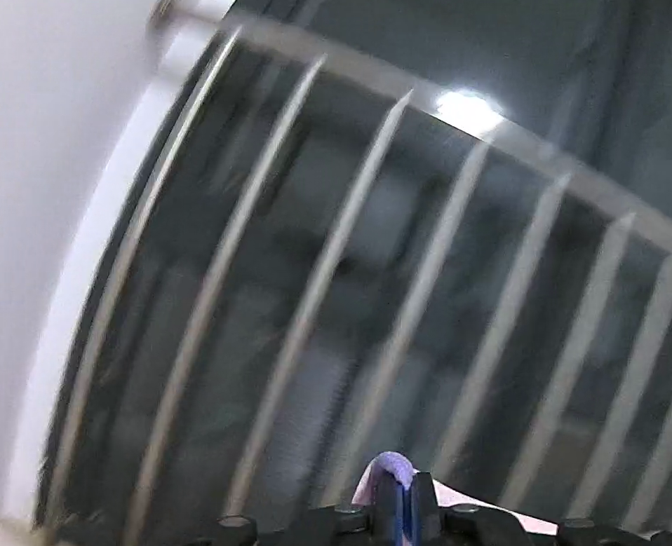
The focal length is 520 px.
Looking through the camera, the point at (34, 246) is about 63.2 centimeters away.
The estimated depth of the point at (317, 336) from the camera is 78.3 centimeters.
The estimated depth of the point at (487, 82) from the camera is 90.5 centimeters.
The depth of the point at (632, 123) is 91.4 centimeters.
